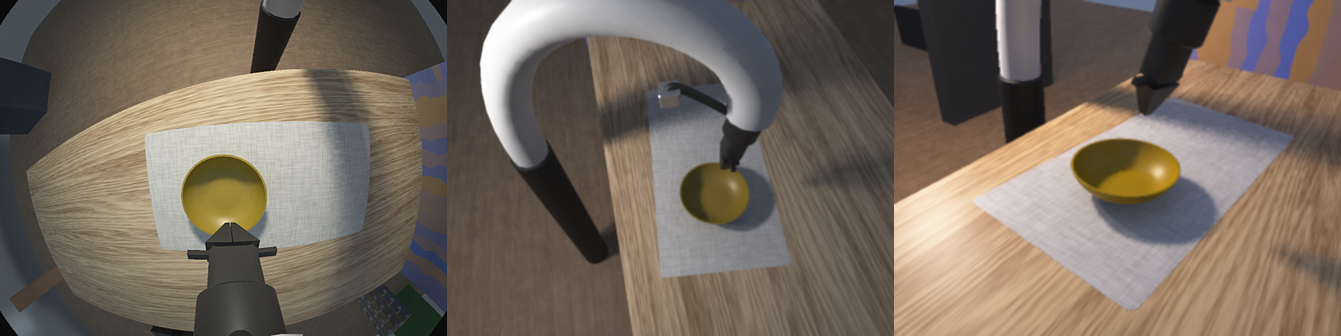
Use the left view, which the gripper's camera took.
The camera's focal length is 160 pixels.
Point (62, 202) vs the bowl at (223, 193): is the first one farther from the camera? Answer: yes
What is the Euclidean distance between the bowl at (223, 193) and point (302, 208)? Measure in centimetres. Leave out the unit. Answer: 15.1
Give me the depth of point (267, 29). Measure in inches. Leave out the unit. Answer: 10.7
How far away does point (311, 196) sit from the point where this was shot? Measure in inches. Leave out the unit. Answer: 10.8
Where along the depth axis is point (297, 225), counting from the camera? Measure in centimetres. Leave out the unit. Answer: 28.1
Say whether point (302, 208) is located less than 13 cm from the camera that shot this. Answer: no
